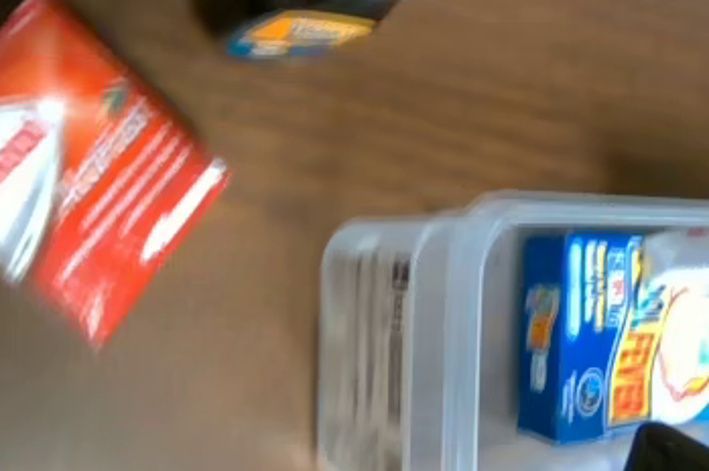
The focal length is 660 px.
<question>If the red Panadol packet at (39, 161) were shoved straight toward the blue patch packet at (636, 358), which way would it slide in the camera's view, left or right?</question>
<answer>right</answer>
<question>Suppose an object were set at the exact midpoint of the red Panadol packet at (39, 161) and the blue patch packet at (636, 358). Would it show up left of the red Panadol packet at (39, 161) in the image?</question>
<answer>no</answer>
<question>After turning the picture upside down, would the red Panadol packet at (39, 161) end up nearer the top edge than the blue patch packet at (636, 358)?</question>
<answer>no</answer>
